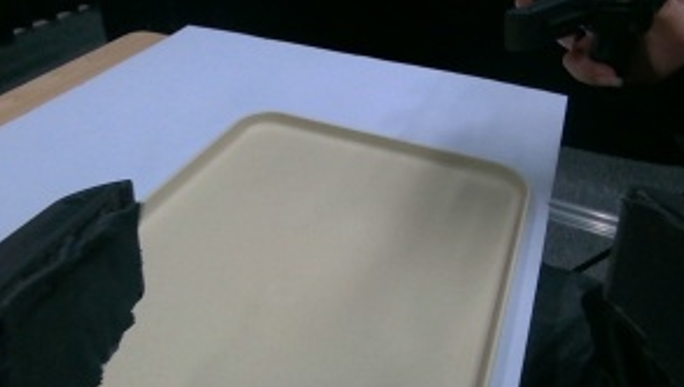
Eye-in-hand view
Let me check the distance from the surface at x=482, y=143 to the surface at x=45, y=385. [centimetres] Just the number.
45.0

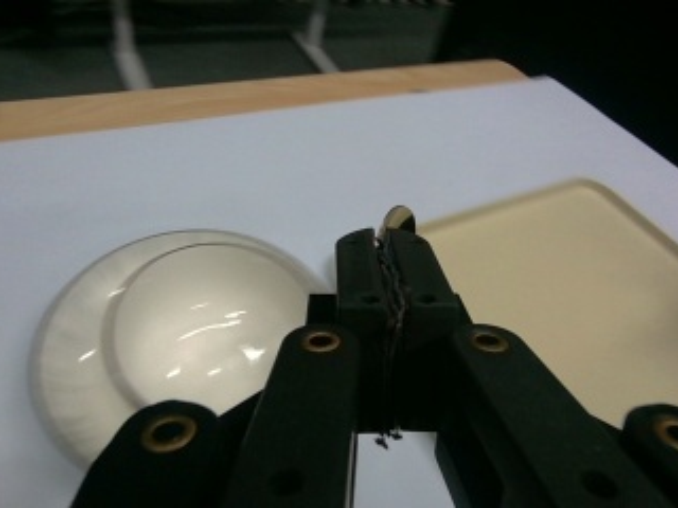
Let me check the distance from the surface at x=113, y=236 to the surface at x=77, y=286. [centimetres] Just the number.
7.4

